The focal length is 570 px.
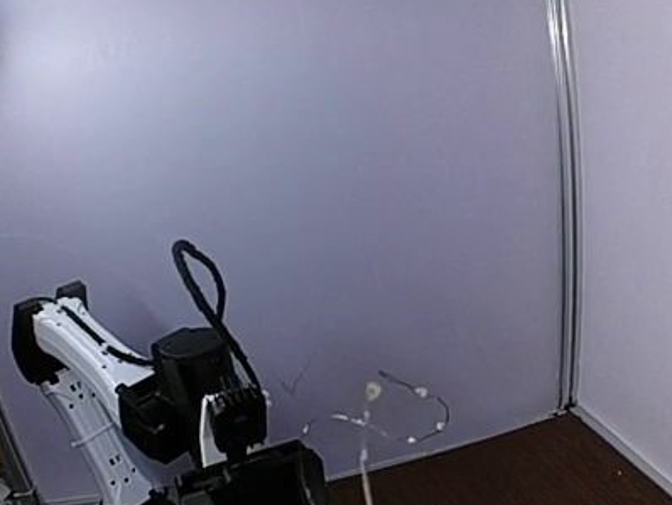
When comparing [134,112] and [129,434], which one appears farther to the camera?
[134,112]

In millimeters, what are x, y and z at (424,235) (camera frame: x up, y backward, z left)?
(27, -899, -140)

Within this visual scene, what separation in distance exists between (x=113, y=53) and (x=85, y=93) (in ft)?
0.226

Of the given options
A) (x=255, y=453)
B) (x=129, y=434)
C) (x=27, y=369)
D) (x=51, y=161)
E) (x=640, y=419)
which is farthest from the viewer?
(x=640, y=419)

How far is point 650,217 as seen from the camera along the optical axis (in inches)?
29.84

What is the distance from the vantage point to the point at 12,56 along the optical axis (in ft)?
2.265

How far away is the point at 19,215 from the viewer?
29.43 inches

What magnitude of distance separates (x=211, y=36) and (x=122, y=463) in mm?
580

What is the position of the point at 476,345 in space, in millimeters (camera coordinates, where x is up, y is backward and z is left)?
(-162, -973, -246)

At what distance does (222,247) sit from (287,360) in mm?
212

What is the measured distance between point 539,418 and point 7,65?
3.601ft

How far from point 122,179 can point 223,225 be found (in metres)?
0.162

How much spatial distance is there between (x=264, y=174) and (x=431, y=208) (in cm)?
26.7

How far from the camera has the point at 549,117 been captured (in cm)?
90.1

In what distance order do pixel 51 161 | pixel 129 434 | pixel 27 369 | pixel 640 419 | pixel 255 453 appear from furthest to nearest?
1. pixel 640 419
2. pixel 51 161
3. pixel 27 369
4. pixel 129 434
5. pixel 255 453

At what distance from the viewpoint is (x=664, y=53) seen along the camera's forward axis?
655 millimetres

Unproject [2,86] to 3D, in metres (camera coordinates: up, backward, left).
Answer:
(0.234, -0.698, 0.475)

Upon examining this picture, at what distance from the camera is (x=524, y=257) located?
95.4cm

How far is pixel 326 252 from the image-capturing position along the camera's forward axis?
869mm

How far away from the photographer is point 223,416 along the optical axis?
0.358 meters

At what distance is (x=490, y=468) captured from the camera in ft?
2.872

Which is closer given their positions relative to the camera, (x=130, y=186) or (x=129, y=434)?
(x=129, y=434)

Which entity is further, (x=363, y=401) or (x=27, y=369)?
(x=363, y=401)
